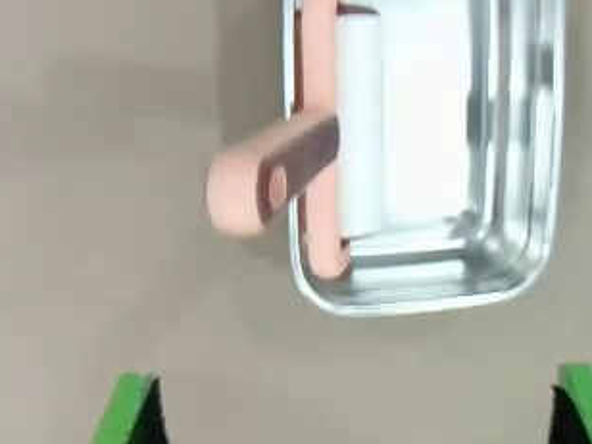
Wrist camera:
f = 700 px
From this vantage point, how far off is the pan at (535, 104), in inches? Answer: It's roughly 12.5 inches from the lens.
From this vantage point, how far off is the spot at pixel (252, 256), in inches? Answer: It's roughly 14.3 inches from the lens.
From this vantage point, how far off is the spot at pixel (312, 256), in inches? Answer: It's roughly 12.2 inches from the lens.
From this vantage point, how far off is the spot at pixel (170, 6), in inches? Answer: It's roughly 12.7 inches from the lens.
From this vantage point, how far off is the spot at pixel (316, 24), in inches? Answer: It's roughly 11.0 inches from the lens.
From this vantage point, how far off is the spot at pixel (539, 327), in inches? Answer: It's roughly 15.7 inches from the lens.
